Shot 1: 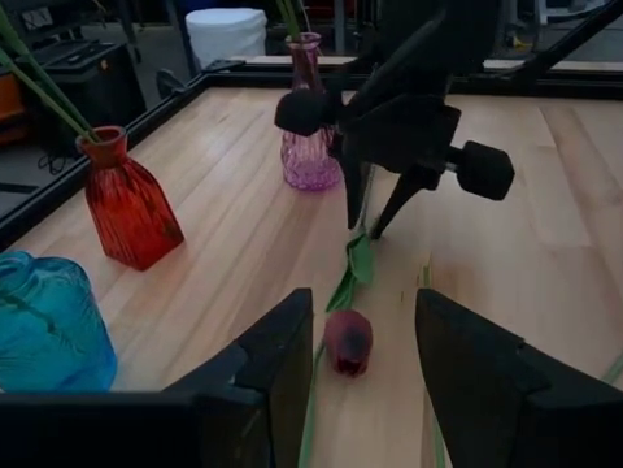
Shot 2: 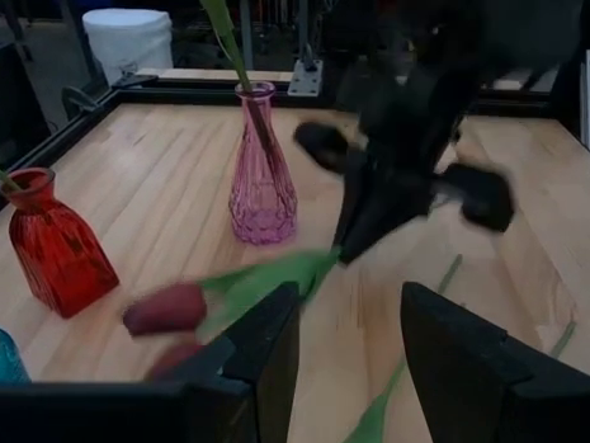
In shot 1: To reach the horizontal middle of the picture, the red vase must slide right.
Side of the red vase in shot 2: left.
